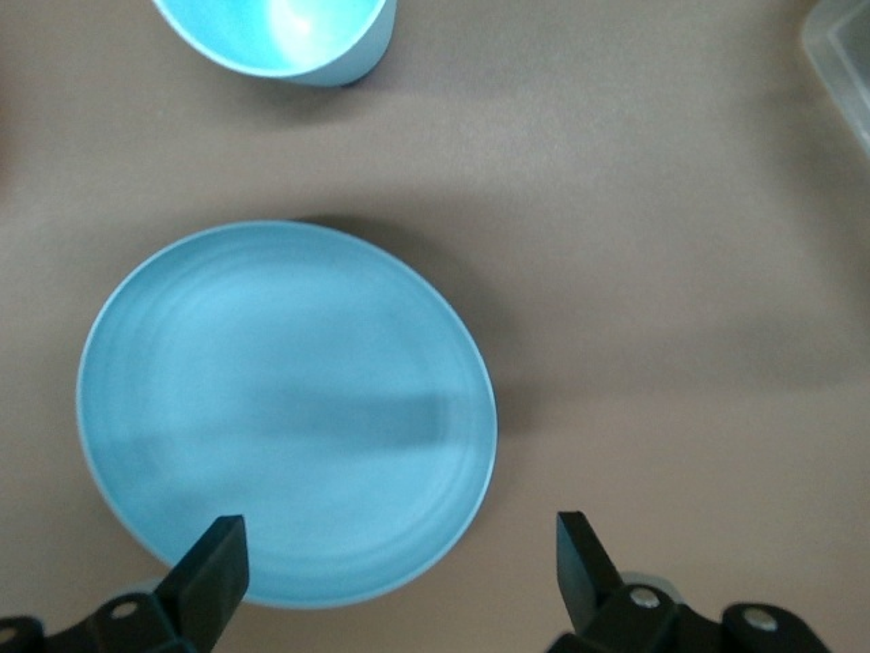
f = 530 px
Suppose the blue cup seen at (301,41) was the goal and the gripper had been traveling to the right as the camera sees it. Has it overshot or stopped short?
Overshot
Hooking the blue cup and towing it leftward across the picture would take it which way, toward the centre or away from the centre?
Away from the centre
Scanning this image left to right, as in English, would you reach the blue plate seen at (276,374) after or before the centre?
Before
